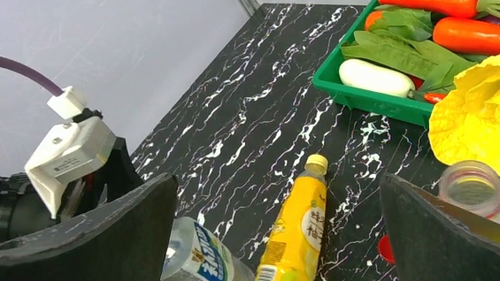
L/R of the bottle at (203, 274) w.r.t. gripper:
Left.
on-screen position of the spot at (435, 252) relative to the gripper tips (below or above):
Below.
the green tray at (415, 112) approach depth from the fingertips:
24 centimeters.
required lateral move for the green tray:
Right.
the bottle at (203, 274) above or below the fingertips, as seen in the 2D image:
Below.
